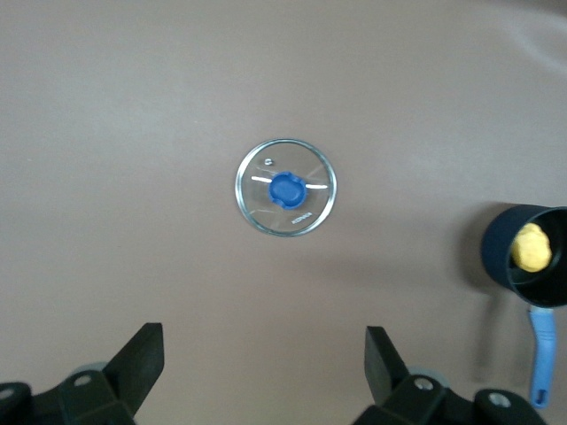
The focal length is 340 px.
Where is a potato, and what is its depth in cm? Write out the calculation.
Pixel: (529, 246)
Edges: (516, 265), (546, 235)
Span in the image = sqrt((546 - 516)**2 + (265 - 235)**2) = 42 px
Actual span ~ 7.1 cm
Distance = focal length * actual span / span in the image = 340 * 7.1 / 42 = 57.5 cm
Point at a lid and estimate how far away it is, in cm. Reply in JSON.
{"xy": [286, 187], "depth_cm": 54.0}
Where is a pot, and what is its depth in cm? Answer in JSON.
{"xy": [497, 256], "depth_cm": 57.6}
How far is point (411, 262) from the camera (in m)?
0.626
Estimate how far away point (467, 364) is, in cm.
65.6
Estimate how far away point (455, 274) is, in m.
0.633
